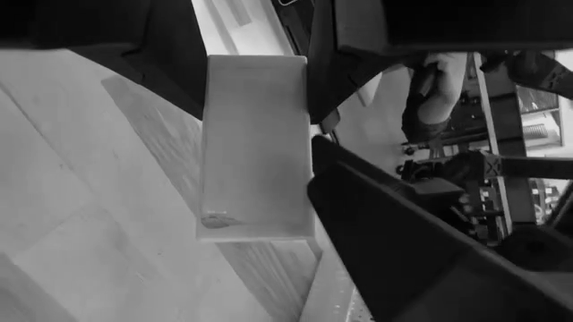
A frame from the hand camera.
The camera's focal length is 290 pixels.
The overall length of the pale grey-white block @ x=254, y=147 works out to 5.8 centimeters.
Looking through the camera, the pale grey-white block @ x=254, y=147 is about 8.8 centimeters away.
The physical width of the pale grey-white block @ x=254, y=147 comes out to 3.3 centimeters.
